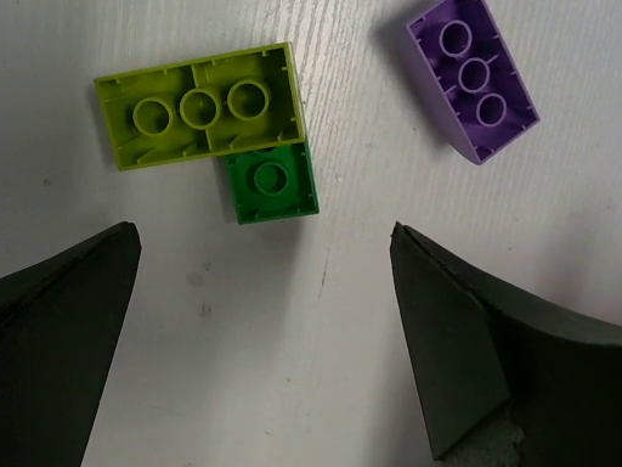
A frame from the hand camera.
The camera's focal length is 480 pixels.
Seen from the camera, the lime-green lego located at (198, 106) lies at a depth of 0.159 m.
Seen from the camera, the dark green lego located at (272, 184) lies at a depth of 0.179 m.
Seen from the camera, the purple lego located at (470, 69) lies at a depth of 0.184 m.
In the photo, the purple lego located at (470, 69) is found to the right of the gripper.
The lateral correction needed for the lime-green lego located at (198, 106) is to the left.
